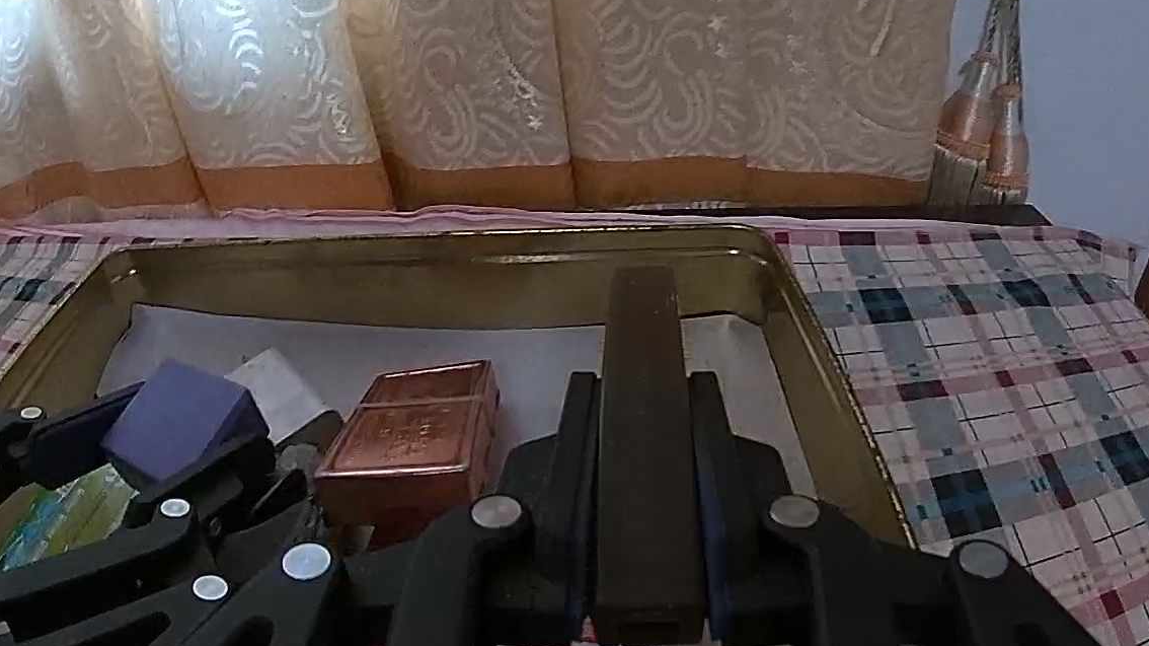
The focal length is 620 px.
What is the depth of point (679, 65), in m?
0.297
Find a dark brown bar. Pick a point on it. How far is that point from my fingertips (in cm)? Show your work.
Where the fingertips would meet: pixel (641, 402), depth ≈ 12.9 cm
Dark brown bar: pixel (640, 445), depth ≈ 9.8 cm
Ahead = object depth − fingertip depth = 9.8 − 12.9 = -3.1 cm
Right of the fingertips ≈ 0.0 cm
Down from the fingertips ≈ -0.1 cm
Straight-line distance = √(ahead² + right² + down²) = √((-3.1)² + 0.0² + (-0.1)²) = 3.1 cm
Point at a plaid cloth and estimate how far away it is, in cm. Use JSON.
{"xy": [1086, 425], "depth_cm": 19.3}
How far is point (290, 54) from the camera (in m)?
0.280
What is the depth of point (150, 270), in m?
0.215
